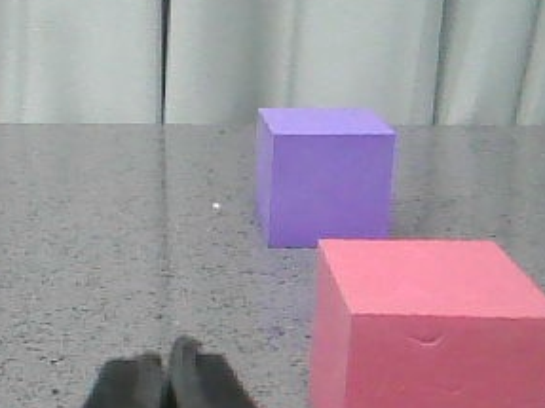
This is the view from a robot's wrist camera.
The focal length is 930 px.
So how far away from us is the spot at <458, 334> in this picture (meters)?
About 0.27 m
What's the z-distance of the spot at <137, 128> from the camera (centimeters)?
About 70 cm
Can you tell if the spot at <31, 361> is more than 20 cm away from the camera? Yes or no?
Yes
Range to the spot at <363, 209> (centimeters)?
About 47 cm
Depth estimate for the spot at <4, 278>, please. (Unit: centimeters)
About 42 cm
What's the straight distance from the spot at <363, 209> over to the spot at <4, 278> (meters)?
About 0.18 m
